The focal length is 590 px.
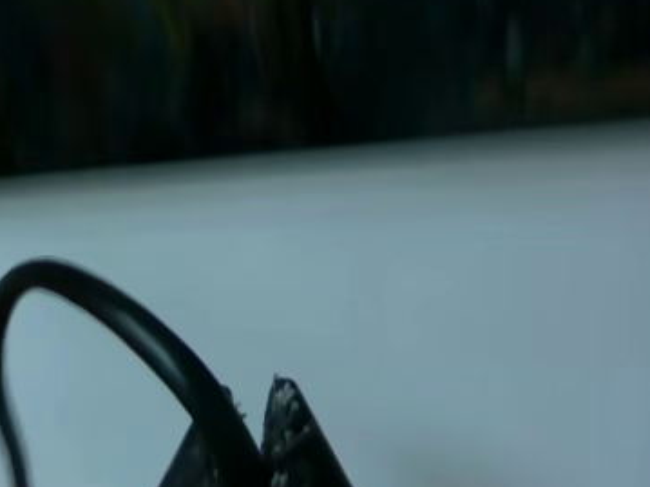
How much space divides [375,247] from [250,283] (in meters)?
0.110

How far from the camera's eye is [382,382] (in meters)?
0.521

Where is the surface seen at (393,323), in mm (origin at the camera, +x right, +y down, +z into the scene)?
(54, 65, 499)

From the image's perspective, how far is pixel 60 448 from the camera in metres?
0.595

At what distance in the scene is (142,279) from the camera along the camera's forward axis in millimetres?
510

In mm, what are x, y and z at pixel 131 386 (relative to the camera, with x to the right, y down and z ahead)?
(-189, 139, 554)

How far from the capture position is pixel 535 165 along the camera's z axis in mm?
445

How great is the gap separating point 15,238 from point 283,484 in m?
0.535

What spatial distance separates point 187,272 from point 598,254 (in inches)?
12.61

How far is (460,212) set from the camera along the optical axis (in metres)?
0.460

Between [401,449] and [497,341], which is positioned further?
[401,449]

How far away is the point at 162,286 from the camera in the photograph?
0.511 m

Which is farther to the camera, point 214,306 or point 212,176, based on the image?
point 214,306

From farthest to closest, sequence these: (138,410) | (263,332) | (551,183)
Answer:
(138,410), (263,332), (551,183)

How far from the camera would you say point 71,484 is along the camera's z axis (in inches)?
24.00

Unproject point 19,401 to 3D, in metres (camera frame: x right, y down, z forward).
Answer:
(-0.321, 0.166, 0.580)

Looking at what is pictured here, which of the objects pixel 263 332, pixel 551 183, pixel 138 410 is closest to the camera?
pixel 551 183

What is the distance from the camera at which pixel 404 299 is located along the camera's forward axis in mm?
491

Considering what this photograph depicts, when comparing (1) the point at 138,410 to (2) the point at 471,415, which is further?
(1) the point at 138,410

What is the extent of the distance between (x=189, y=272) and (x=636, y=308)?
1.145 ft

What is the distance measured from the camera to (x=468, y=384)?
1.681 feet

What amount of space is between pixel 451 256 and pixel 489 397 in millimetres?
131

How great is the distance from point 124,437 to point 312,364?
21.9cm
